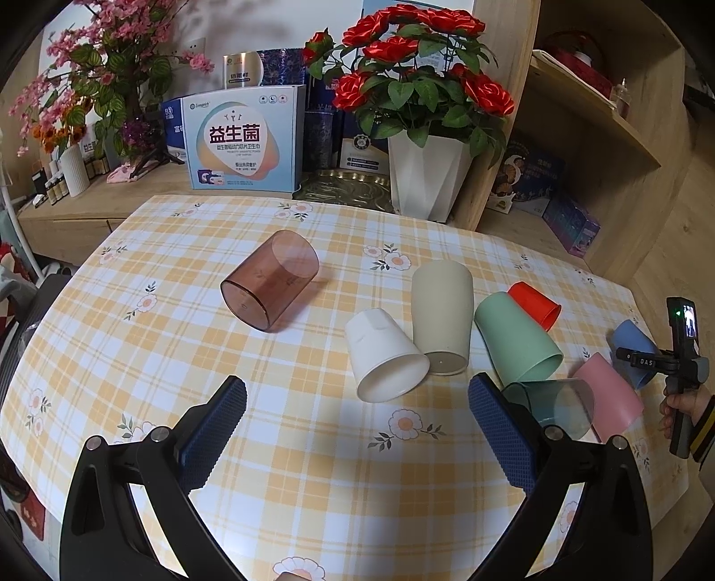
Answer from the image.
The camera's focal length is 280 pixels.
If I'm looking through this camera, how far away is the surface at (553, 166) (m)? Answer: Approximately 0.581 m.
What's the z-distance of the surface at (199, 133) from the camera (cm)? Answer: It's 45.6 cm away.
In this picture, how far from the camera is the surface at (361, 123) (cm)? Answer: The camera is 36.7 cm from the surface at (361, 123).
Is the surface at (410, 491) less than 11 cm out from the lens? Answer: No.
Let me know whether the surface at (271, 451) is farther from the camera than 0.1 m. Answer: Yes.
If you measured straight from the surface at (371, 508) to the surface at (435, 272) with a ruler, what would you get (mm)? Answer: Looks like 234 mm.
